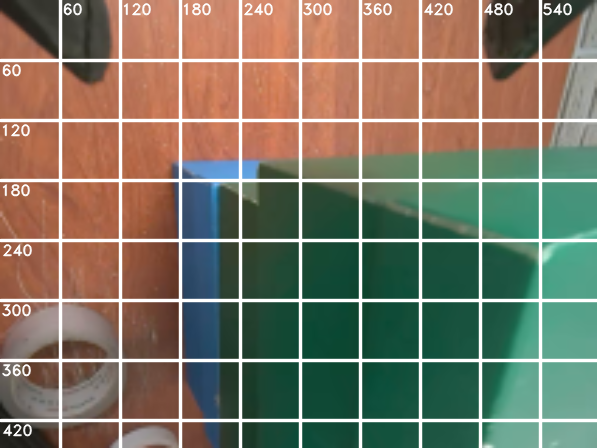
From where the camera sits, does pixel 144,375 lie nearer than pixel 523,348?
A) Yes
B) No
B

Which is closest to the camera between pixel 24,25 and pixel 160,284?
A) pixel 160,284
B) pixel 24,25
B

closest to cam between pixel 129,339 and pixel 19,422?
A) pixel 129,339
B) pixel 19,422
B

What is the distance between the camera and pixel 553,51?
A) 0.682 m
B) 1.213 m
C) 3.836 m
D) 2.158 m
A

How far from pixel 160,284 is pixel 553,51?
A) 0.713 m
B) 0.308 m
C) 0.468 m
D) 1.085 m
A

